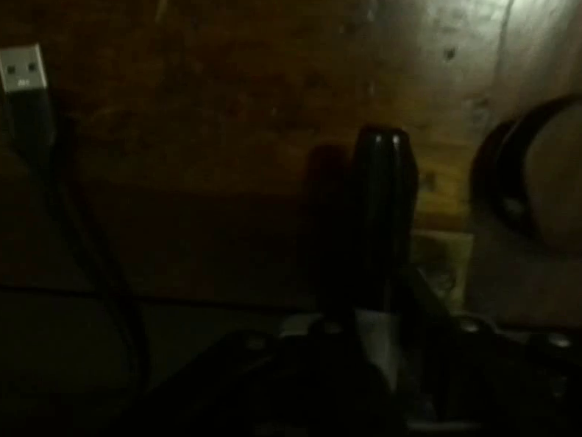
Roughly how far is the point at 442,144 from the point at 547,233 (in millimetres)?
45

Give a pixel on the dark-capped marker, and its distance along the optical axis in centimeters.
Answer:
(385, 197), 15.2 centimeters

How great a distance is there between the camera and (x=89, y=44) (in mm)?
165

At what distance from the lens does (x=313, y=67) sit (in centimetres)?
16.9

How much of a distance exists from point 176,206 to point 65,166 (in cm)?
3.7

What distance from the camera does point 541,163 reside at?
0.173 meters

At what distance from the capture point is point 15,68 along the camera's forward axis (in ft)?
0.525

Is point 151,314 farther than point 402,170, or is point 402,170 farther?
point 151,314

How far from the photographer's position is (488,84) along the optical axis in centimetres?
17.1

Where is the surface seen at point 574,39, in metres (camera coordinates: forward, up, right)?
(0.169, 0.054, 0.086)

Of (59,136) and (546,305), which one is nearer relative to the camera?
(59,136)

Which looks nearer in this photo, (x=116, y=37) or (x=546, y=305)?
(x=116, y=37)

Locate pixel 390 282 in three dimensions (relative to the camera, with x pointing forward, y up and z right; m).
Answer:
(0.156, -0.019, 0.029)

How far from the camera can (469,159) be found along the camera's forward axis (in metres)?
0.177

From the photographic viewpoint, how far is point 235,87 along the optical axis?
0.169 metres

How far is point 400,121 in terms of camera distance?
173 mm

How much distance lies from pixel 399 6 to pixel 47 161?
11.7 cm

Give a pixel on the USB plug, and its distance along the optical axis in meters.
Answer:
(24,87), 0.161 meters

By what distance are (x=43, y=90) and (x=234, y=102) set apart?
2.26 inches
